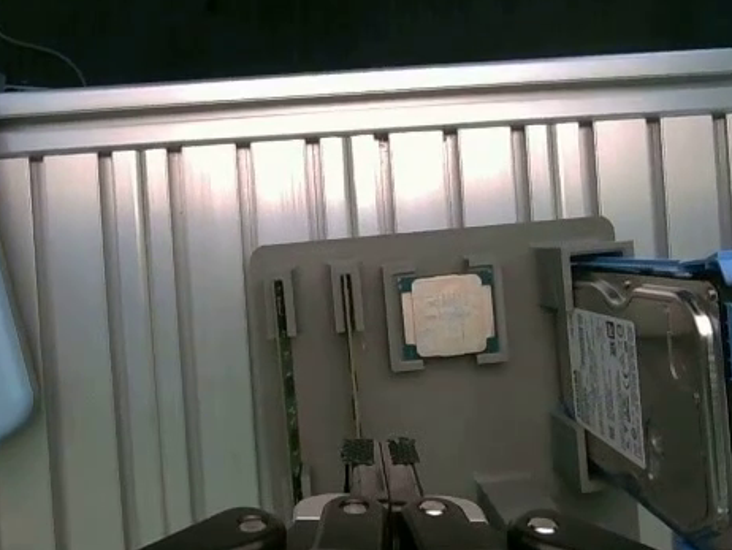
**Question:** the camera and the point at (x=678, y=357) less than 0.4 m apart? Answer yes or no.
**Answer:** yes

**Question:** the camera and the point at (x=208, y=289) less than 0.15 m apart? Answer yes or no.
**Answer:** no

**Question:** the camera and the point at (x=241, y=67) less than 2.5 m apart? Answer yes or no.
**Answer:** yes

